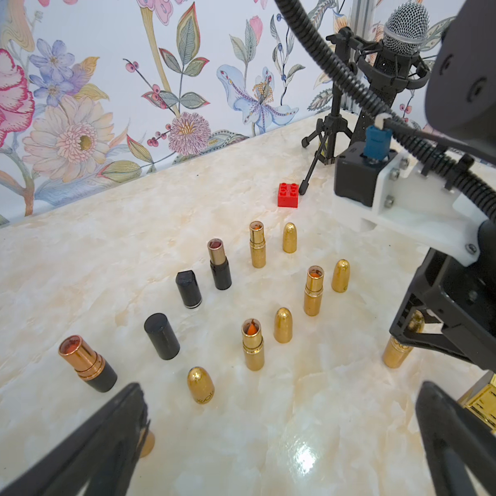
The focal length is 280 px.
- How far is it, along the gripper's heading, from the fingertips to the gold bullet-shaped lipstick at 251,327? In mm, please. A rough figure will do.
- Approximately 119 mm.
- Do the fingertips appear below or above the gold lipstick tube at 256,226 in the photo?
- Below.
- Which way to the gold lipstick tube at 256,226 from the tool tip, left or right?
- Left.
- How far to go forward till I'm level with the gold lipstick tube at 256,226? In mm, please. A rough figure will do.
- Approximately 239 mm.
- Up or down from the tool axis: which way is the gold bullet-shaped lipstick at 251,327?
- Down.
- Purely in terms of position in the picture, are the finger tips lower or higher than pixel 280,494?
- Higher.
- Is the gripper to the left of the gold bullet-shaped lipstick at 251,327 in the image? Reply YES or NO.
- NO.
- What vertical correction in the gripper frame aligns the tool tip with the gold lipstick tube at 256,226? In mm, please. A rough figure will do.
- 46 mm down.
